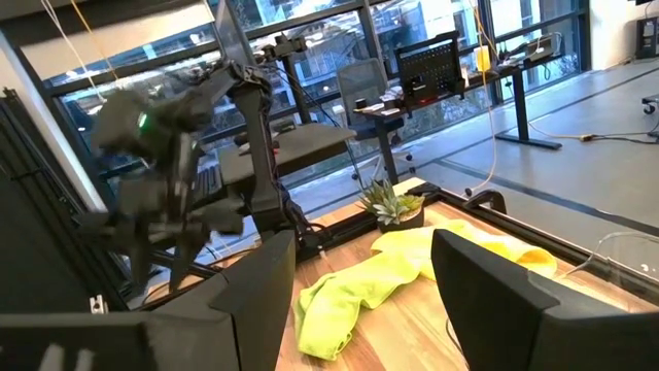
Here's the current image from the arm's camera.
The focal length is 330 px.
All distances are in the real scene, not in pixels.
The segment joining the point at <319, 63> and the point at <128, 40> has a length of 5.8 feet.
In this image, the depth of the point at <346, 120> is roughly 11.1 feet.
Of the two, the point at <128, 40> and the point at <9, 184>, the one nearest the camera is the point at <9, 184>.
